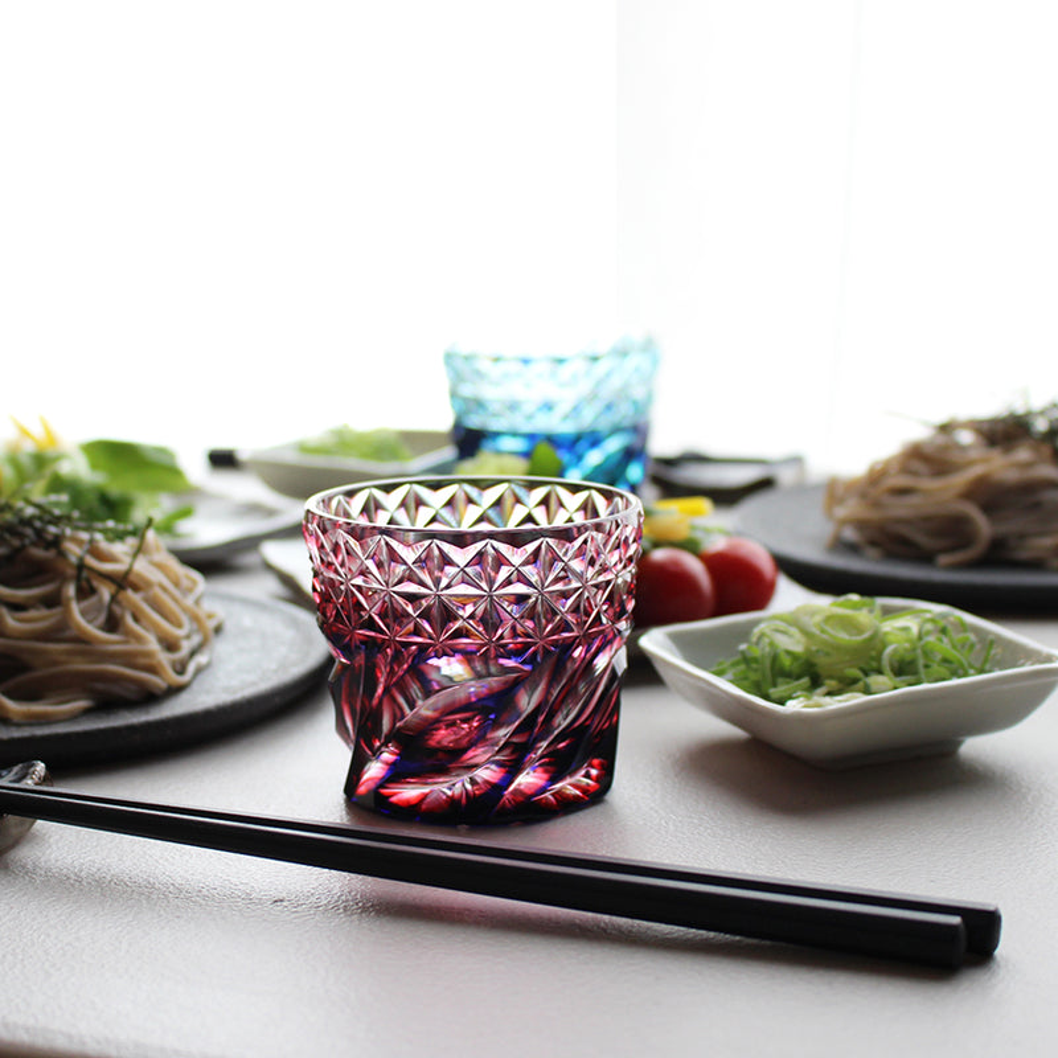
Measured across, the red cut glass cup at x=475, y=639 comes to 0.088 m.
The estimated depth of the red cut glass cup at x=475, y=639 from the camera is 0.489 m.
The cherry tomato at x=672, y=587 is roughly 0.025 m across.
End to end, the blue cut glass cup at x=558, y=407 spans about 0.076 m.
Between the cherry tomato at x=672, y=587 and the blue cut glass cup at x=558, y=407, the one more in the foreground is the cherry tomato.
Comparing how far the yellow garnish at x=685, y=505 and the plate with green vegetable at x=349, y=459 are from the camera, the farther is the plate with green vegetable.
